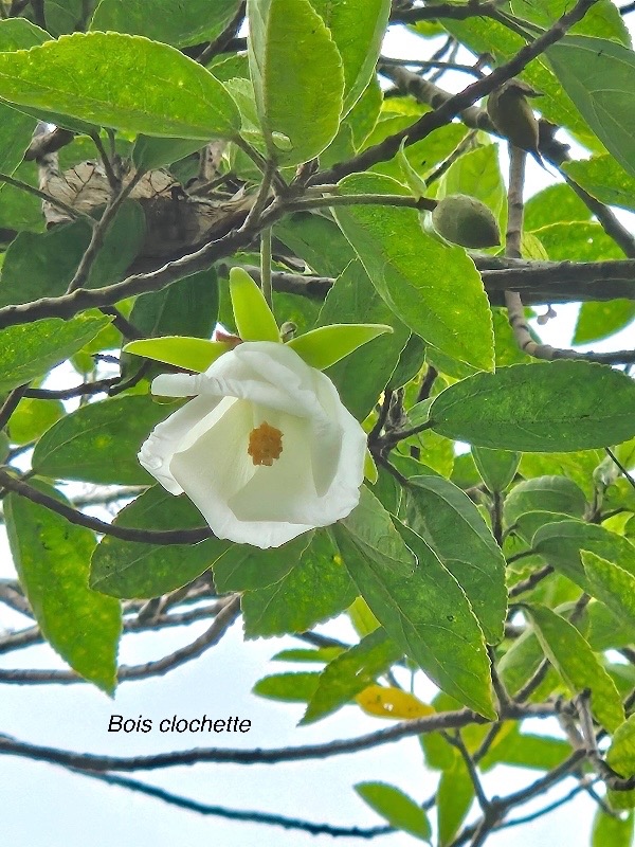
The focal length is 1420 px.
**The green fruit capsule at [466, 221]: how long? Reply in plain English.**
I make the green fruit capsule at [466, 221] about 15 mm.

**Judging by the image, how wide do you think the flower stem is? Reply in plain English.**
I'd estimate 2 mm.

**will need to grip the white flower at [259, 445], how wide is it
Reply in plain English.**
About 48 mm, judging by the image.

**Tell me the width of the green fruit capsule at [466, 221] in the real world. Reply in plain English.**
Just about 10 mm.

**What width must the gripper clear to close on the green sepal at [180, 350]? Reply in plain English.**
The green sepal at [180, 350]: about 7 mm.

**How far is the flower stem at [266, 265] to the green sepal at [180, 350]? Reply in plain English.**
Close to 27 mm.

